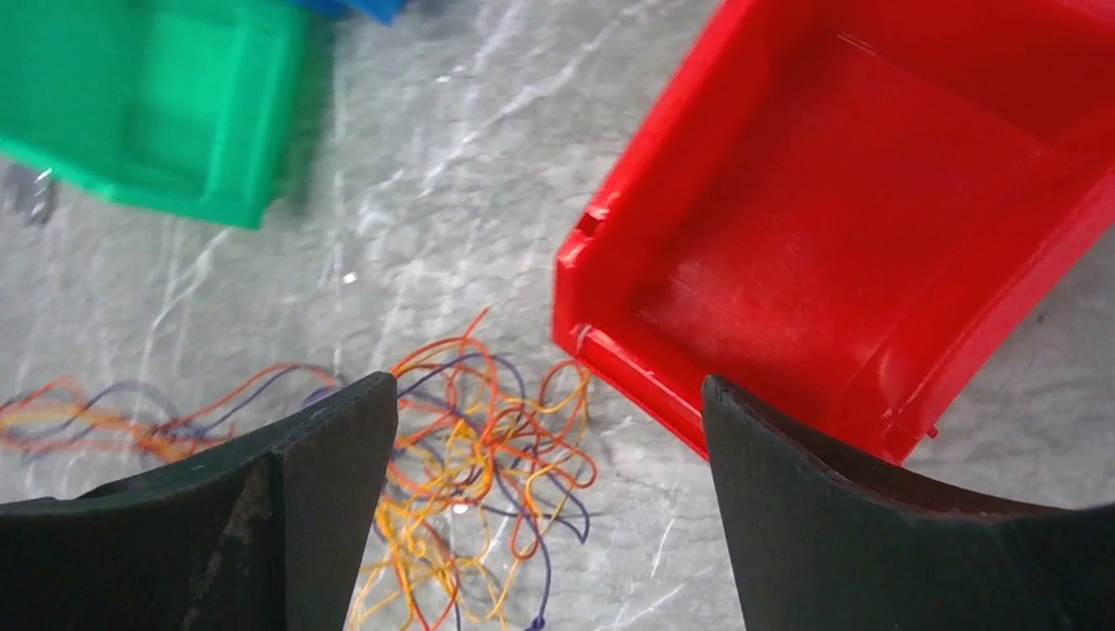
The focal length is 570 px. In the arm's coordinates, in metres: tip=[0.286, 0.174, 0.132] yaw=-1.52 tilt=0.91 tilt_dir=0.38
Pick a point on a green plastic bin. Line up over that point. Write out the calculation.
Green plastic bin: pixel (149, 84)
Spot straight below the gripper: (633, 356)
Error right in the image ≈ -0.342 m
Error up in the image ≈ 0.166 m
Image right, in the arm's axes = (cos(yaw), sin(yaw)) = (cos(-1.52), sin(-1.52)) = (0.051, -0.999)
Image up, in the arm's axes = (-sin(yaw), cos(yaw)) = (0.999, 0.051)
Move = error right × image right + error up × image up = -0.342 × (0.051, -0.999) + 0.166 × (0.999, 0.051) = (0.148, 0.350) m
Goal = tip + move = (0.286, 0.174) + (0.148, 0.350) = (0.434, 0.524) m
Distance to move = √(0.148² + 0.350²) = 0.380 m
Lined up to begin with (within 0.02 m)? 0.380 ≥ 0.02, so no
